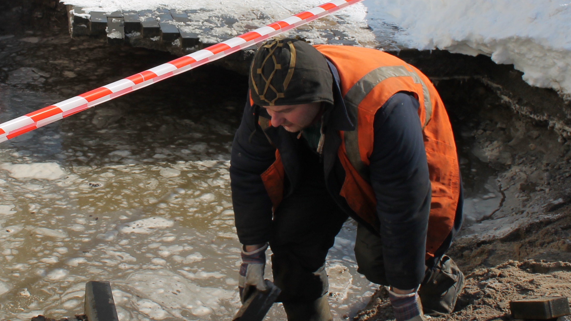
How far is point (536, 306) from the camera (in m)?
2.920
